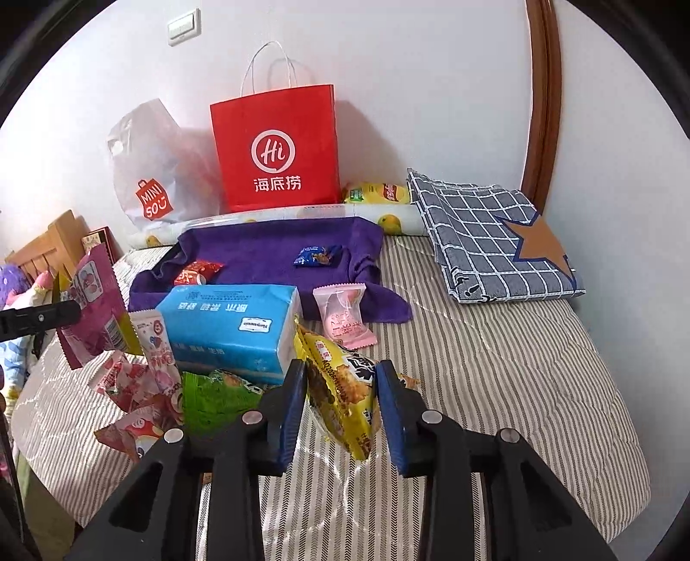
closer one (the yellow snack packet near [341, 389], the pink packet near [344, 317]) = The yellow snack packet
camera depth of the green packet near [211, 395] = 16.5 cm
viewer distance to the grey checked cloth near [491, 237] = 37.5 cm
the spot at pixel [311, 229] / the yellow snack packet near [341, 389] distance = 37.2 cm
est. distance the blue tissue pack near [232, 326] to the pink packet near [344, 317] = 10.7 cm
